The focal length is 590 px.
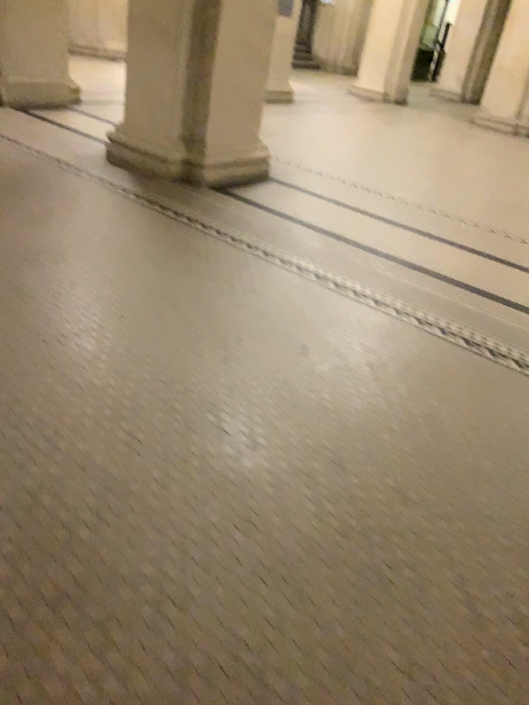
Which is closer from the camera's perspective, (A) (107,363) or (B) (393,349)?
(A) (107,363)

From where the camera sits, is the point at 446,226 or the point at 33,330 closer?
the point at 33,330

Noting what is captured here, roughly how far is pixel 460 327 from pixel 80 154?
3132 mm

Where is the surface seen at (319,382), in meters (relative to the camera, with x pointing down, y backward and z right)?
(0.15, -2.26, 0.22)

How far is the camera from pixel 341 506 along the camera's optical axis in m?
1.70

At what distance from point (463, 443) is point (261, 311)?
3.53 ft

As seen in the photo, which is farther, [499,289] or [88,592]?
[499,289]

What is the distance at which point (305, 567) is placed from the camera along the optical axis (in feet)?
4.89

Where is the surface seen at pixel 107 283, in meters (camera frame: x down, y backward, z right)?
(-0.28, -2.69, -0.72)

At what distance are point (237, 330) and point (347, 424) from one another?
70cm

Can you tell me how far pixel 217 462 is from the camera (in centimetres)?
177

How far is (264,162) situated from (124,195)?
4.98ft

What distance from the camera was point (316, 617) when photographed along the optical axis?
4.49 feet

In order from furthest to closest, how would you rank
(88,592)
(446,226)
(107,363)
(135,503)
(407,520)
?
(446,226)
(107,363)
(407,520)
(135,503)
(88,592)

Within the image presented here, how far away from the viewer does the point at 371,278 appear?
3.34 metres

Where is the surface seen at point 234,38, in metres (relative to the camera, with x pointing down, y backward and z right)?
(-2.23, -4.27, -0.21)

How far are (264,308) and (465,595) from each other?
1.56m

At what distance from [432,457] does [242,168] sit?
11.0 ft

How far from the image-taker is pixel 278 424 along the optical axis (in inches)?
78.0

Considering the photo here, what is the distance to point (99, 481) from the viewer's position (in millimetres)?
1624

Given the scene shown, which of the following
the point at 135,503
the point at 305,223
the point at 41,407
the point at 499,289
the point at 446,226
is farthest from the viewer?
the point at 446,226

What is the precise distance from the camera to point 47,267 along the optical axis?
2740 mm

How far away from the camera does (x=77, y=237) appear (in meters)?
3.13
